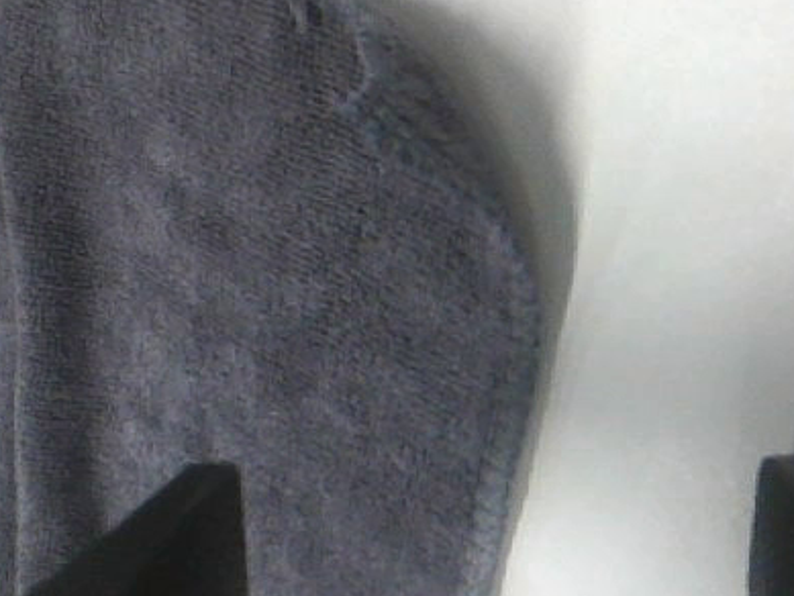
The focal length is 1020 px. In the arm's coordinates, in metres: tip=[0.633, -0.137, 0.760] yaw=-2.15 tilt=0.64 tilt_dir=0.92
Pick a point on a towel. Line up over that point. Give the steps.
Towel: at (152, 264)
Going straight down, the gripper lands at: (628, 429)
Offset right in the picture ≈ -0.104 m
Offset up in the picture ≈ 0.004 m
Picture right, in the arm's axes = (cos(yaw), sin(yaw)) = (cos(-2.15), sin(-2.15)) = (-0.547, -0.837)
Picture up, in the arm's axes = (-sin(yaw), cos(yaw)) = (0.837, -0.547)
Move = offset right · picture right + offset up · picture up = -0.104 · (-0.547, -0.837) + 0.004 · (0.837, -0.547) = (0.060, 0.085) m
Goal = tip + move = (0.633, -0.137) + (0.060, 0.085) = (0.693, -0.052) m
Length of the move = √(0.060² + 0.085²) = 0.104 m
Lined up to begin with (within 0.02 m)? 0.104 ≥ 0.02, so no
